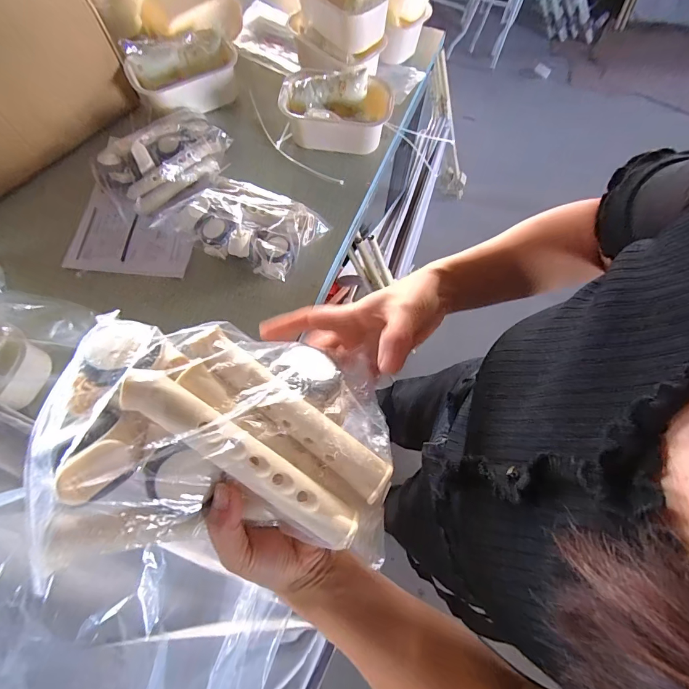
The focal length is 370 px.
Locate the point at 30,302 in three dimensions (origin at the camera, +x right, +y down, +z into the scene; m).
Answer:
(-0.483, -0.065, 0.574)

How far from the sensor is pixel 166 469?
0.733 ft

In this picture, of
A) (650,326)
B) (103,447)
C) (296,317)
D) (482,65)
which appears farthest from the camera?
(482,65)

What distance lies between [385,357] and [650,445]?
0.495 ft

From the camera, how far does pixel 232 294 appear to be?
62.3 cm

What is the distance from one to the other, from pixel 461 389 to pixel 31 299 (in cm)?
65.5

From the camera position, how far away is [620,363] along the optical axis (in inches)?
7.83

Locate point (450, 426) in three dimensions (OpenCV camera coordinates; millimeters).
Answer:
(119, 92, 417)

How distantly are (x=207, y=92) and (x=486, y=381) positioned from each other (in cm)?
77.6

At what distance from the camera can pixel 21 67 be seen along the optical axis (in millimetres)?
594

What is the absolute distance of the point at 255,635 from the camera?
335mm

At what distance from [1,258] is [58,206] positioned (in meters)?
0.145

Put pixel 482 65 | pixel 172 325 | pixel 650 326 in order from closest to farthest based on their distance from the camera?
pixel 650 326 < pixel 172 325 < pixel 482 65

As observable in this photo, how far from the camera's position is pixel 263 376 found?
25.9cm

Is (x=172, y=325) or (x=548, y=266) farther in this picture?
(x=172, y=325)

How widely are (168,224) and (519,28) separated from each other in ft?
8.430

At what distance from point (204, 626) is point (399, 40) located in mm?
1042

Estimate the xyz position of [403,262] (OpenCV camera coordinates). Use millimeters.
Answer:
(232, -319, 1457)

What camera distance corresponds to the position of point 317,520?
0.761 ft

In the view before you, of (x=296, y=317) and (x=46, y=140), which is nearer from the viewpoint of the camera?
(x=296, y=317)

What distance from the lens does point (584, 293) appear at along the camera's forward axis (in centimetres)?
25.3

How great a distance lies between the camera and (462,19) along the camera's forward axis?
2.143m
